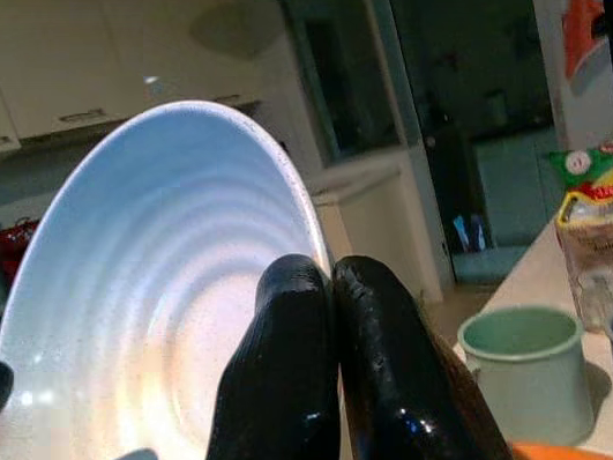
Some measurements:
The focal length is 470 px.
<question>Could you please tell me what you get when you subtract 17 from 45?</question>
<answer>It is 28</answer>
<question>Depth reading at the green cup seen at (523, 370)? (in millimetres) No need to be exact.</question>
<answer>~318mm</answer>
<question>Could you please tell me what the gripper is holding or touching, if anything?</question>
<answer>The gripper is holding a white, ridged dish by its rim.</answer>
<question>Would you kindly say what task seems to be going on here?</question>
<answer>Someone or something seems to be picking up or moving a dish with a gripper.</answer>
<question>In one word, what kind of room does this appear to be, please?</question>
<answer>Kitchen</answer>
